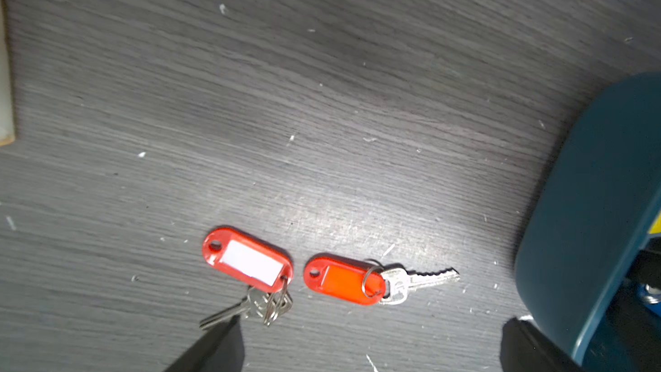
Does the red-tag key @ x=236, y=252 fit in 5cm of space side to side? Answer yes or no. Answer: Yes.
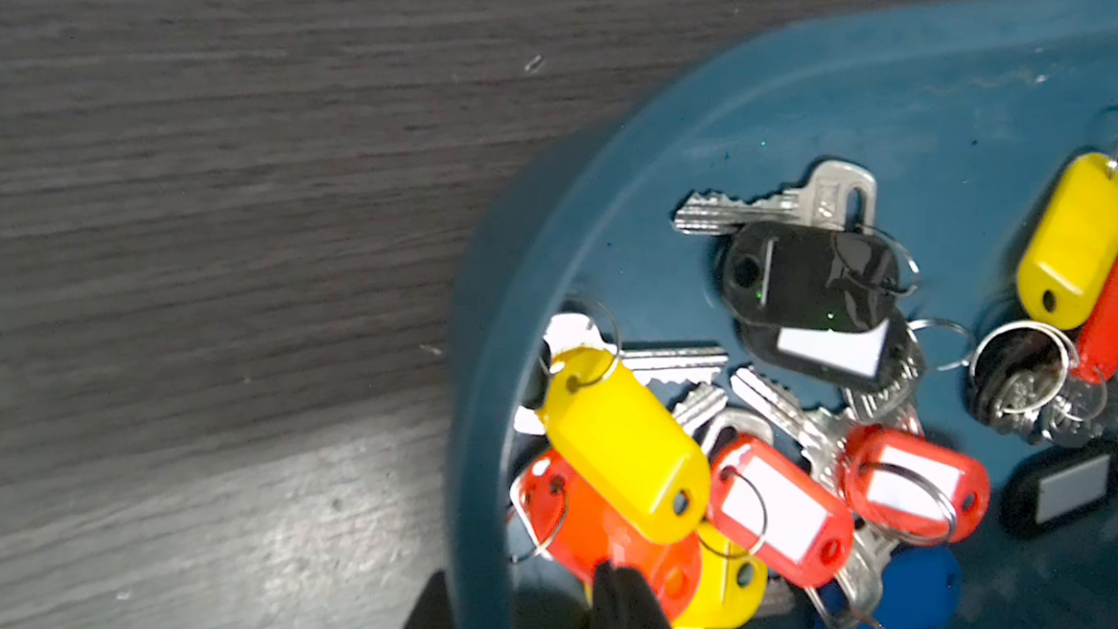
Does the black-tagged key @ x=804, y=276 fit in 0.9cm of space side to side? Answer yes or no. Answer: No.
